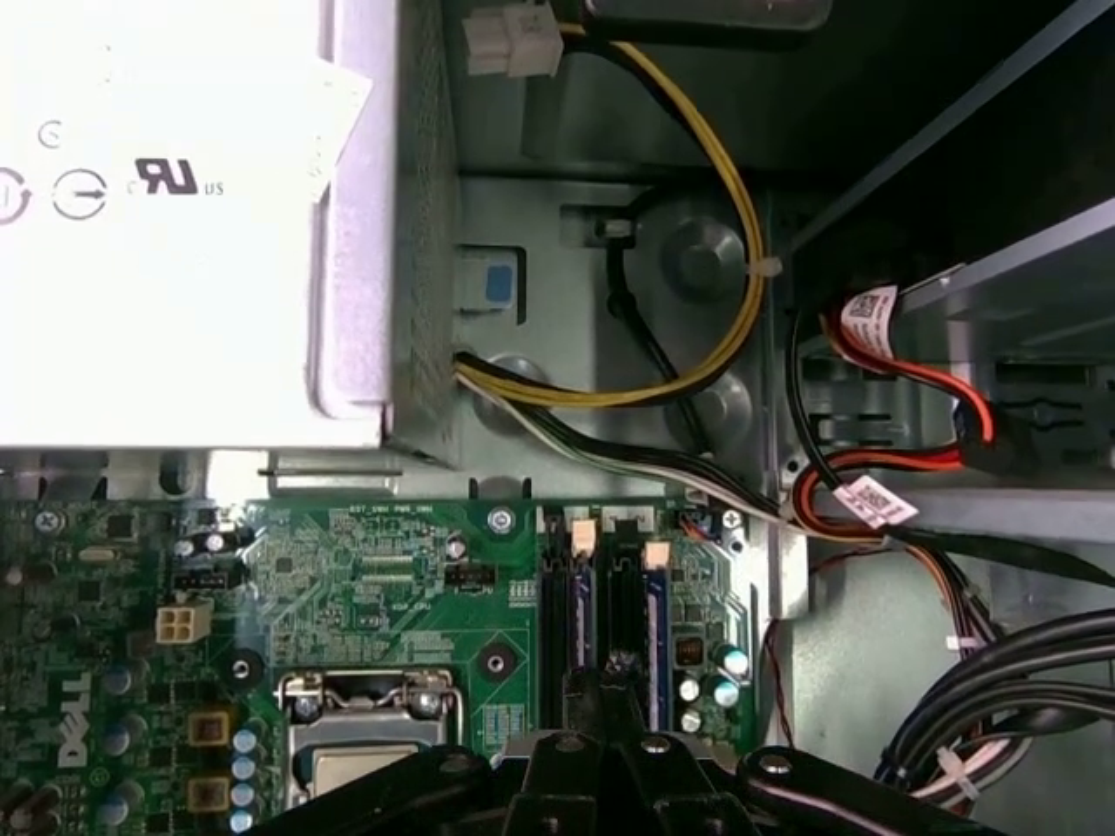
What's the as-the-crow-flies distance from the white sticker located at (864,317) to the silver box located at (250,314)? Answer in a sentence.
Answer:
It comes to 14.7 cm.
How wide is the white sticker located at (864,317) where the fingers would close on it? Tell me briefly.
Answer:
About 1.2 cm.
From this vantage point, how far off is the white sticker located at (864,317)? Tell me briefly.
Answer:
Somewhere near 17.0 cm.
